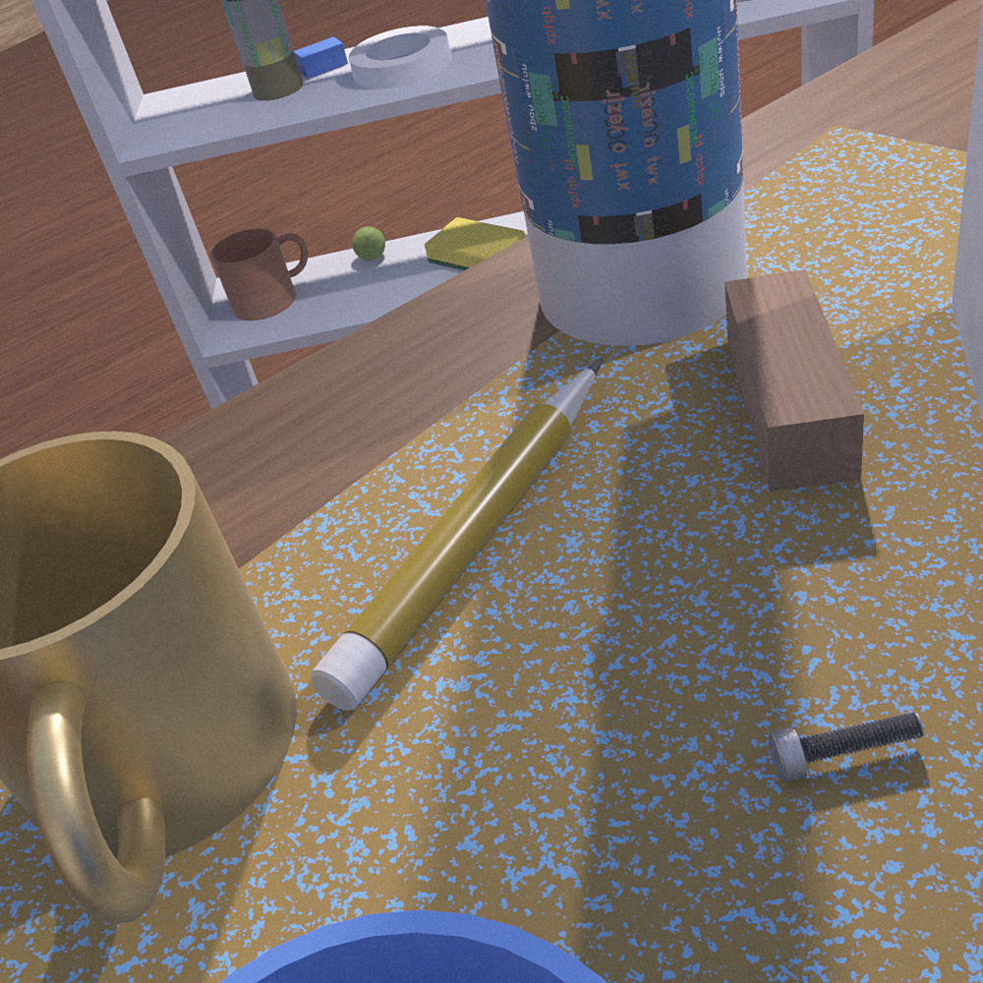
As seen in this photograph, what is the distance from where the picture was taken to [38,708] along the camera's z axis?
0.716 ft

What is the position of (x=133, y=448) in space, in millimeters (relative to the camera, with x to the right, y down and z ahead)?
(-85, -10, 267)

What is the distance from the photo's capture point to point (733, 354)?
14.35 inches

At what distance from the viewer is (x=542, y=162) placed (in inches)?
13.95

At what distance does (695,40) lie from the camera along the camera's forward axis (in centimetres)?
32.4

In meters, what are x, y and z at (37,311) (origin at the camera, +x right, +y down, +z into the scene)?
(-0.886, -0.352, 2.189)

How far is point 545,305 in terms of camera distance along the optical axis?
40.4 cm

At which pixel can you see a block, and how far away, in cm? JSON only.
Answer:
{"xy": [793, 382], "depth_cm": 31.8}

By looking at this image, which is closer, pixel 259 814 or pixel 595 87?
pixel 259 814

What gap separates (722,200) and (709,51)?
0.050 metres

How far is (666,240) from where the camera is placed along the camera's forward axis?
36.0 cm

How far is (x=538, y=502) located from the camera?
33.6 cm

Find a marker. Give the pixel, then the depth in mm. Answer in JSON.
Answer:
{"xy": [447, 549], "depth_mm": 309}

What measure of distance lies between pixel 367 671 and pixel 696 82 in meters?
0.196

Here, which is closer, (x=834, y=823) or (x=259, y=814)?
(x=834, y=823)

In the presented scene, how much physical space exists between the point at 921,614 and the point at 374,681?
13.9 cm

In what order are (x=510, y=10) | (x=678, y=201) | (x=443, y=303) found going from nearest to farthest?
(x=510, y=10) → (x=678, y=201) → (x=443, y=303)

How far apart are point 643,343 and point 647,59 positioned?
3.84 inches

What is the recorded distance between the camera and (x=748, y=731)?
0.263 meters
